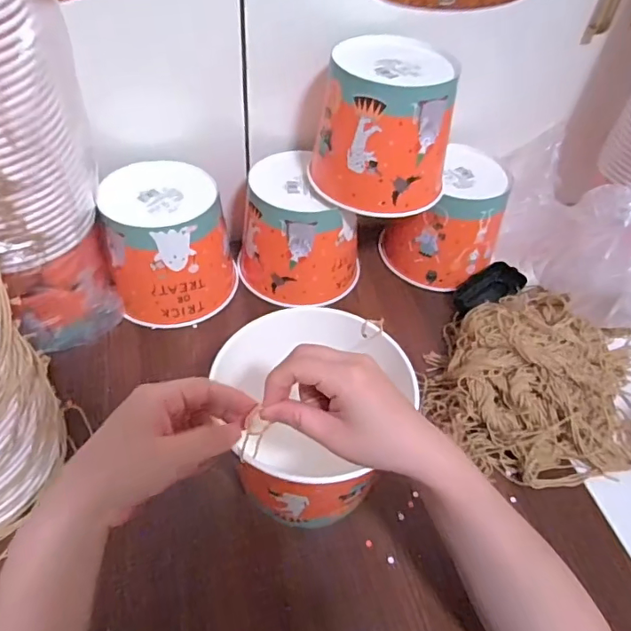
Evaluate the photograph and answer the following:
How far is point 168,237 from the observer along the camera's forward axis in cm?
53.3

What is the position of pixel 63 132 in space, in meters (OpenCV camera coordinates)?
(-0.223, -0.162, 0.449)

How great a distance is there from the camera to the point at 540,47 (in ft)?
2.180

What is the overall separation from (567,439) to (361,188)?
341 mm

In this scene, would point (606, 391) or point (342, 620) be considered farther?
point (606, 391)

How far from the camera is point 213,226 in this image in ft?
1.861

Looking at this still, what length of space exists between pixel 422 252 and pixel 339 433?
0.402m

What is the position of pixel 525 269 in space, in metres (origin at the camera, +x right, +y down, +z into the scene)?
(0.282, -0.062, 0.677)

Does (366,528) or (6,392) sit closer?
(6,392)

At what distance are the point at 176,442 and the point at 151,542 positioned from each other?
0.181m

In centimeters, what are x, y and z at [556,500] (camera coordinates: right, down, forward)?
(23.8, 18.2, 49.8)

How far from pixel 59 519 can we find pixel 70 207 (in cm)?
30.8

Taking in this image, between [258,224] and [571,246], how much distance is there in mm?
363

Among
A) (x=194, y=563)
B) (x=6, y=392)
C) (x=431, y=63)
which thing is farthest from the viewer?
(x=431, y=63)

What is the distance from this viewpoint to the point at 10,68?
371 mm

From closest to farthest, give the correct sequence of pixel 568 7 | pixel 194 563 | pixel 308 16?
pixel 194 563
pixel 568 7
pixel 308 16

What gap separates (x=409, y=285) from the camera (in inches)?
27.16

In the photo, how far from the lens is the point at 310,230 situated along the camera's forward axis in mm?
580

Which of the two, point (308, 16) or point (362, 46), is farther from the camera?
point (308, 16)

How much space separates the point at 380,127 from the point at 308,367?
29.5cm

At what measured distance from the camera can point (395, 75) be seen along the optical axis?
0.511 metres

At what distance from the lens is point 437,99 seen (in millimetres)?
491

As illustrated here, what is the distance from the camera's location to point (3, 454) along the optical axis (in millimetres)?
406
